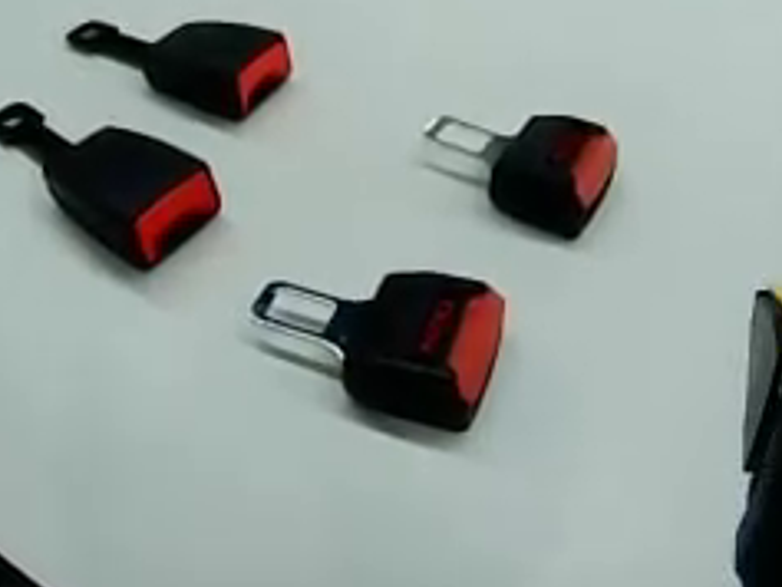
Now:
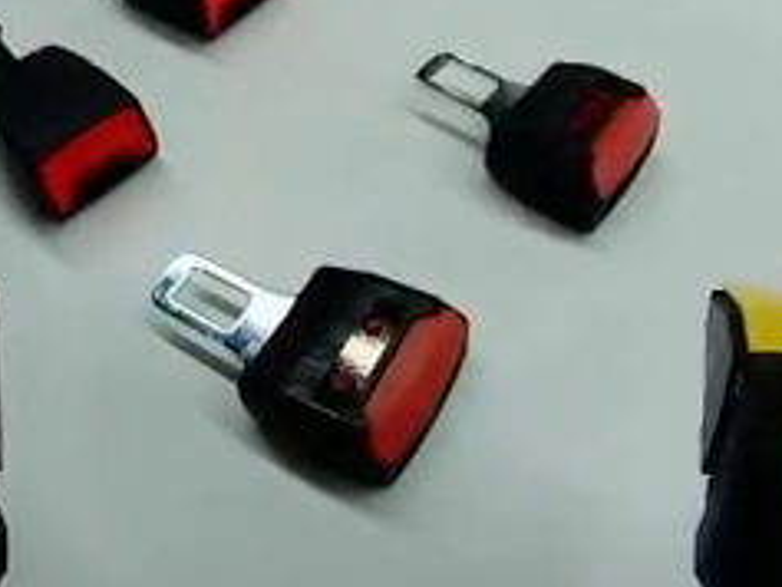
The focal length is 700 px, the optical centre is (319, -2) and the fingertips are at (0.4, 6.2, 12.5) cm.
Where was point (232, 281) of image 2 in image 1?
[315, 299]
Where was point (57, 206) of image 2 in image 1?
[145, 257]
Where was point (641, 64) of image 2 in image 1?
[598, 114]
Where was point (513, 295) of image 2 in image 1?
[528, 287]
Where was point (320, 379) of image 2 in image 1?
[409, 347]
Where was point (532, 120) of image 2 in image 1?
[522, 160]
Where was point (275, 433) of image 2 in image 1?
[368, 403]
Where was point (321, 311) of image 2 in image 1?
[396, 303]
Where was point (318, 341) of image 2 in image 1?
[399, 323]
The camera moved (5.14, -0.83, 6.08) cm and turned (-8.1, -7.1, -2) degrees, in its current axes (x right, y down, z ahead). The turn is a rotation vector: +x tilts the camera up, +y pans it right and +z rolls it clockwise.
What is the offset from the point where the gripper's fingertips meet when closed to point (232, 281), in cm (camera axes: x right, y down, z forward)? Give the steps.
Match in image 1: (315, 299)
Lens distortion: large, but it has little effect on this depth
With the camera's turn undone = (315, 299) rotated by (8.1, 7.1, 2) degrees = (392, 190)
Disparity in x = 392 - 232 = 160 px
Pixels from centre = 392 - 319 = 73 px
Depth = (focal length * move right - pixels from centre * move ahead) / disparity = (700 * 5.14 - 73 * 6.08) / 160 = (3598 - 443.84) / 160 = 3154.16 / 160 = 19.7 cm
Right of the camera ~ -2.6 cm
Down from the camera ~ 8.6 cm
Offset = (right, down, depth) - fingertips = (-2.6, 8.6, 19.7) - (0.4, 6.2, 12.5) = (-3.0, 2.4, 7.2) cm
If I closed now, would that point be between the fingertips? no
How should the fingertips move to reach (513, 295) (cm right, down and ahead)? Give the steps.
Match in image 1: (528, 287)
Lens distortion: too large to triangulate
Estimated depth ~ 19.4 cm
Right of the camera ~ 5.9 cm
Down from the camera ~ 9.1 cm
Offset = (right, down, depth) - fingertips = (5.9, 9.1, 19.4) - (0.4, 6.2, 12.5) = (5.5, 2.9, 6.9) cm
If I closed now, would that point be between the fingertips? no
